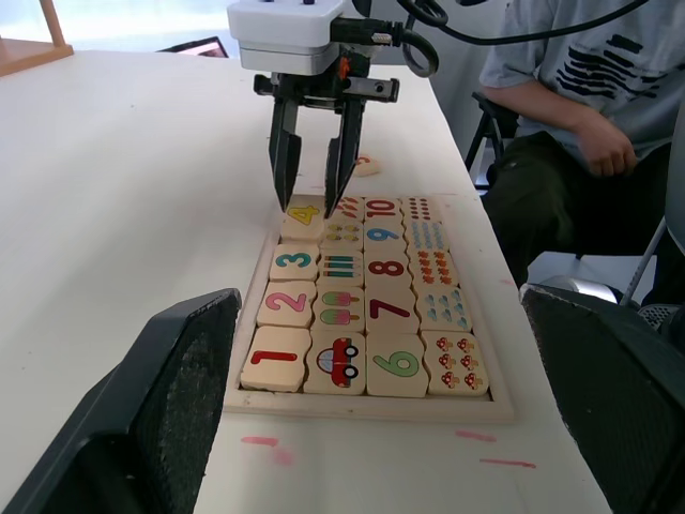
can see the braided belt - Nope.
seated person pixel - (578, 119)
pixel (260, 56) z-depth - 0.204 m.
